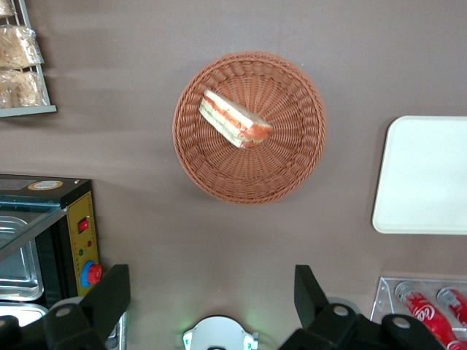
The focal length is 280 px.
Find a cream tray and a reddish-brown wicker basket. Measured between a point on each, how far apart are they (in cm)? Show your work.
Cream tray: at (427, 175), depth ≈ 60.9 cm
Reddish-brown wicker basket: at (269, 167), depth ≈ 60.2 cm
Offset in the image plane ≈ 34.5 cm
Depth offset = 60.9 − 60.2 = 0.7 cm
Distance = √(offset in the image plane² + depth offset²) = √(34.5² + 0.7²) = 34.5 cm
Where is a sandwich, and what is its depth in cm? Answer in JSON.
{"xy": [234, 120], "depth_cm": 47.6}
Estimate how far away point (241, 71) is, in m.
0.532
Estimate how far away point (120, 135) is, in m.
0.603
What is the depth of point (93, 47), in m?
0.550
